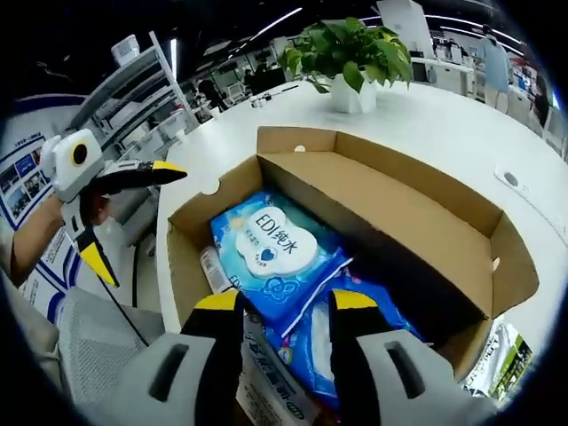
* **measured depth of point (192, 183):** 48.9 cm
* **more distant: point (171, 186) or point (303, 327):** Point (171, 186)
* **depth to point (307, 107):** 62.1 cm
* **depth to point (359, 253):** 14.3 cm
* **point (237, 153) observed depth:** 50.7 cm
